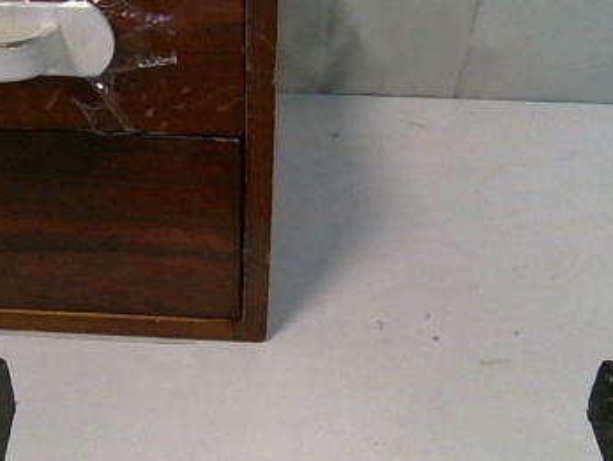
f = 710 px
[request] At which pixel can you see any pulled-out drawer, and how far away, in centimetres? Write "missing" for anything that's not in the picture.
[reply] missing
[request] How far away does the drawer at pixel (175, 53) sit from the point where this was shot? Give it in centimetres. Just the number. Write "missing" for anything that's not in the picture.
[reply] 28
